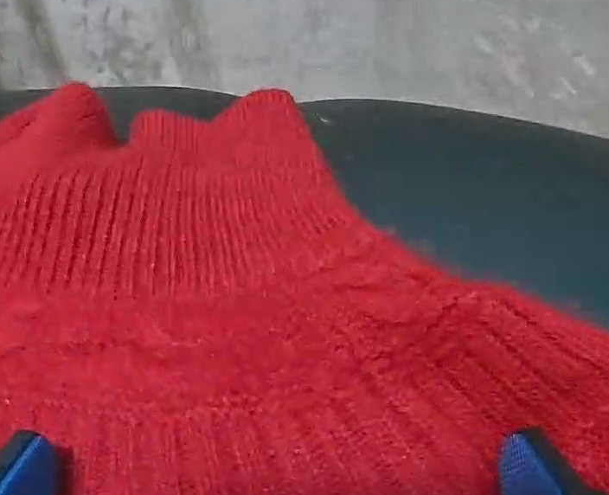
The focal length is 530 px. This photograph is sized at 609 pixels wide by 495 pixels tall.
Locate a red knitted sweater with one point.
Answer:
[242, 363]

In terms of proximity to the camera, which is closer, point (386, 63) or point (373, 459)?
point (373, 459)

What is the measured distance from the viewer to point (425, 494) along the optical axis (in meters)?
0.116

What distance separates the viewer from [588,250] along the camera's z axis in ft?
0.597

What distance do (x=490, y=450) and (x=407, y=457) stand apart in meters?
0.022

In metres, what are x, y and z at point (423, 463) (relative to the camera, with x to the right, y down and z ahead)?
(0.030, 0.053, 0.121)

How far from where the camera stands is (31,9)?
430 millimetres

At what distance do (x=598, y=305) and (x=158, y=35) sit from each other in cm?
38.8

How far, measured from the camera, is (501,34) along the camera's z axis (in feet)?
1.031

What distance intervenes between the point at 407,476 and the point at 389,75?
1.023 feet

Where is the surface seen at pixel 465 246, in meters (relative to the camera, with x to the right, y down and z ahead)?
(0.058, -0.001, 0.186)

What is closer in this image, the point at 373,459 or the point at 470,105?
the point at 373,459

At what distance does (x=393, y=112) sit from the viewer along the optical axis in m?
0.233

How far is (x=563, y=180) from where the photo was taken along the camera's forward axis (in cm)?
20.2

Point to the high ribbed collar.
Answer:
(173, 207)

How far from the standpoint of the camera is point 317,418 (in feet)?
0.430

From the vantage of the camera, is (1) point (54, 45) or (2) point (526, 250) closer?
(2) point (526, 250)

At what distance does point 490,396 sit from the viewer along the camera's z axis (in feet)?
0.429

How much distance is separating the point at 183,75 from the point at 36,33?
0.573 feet
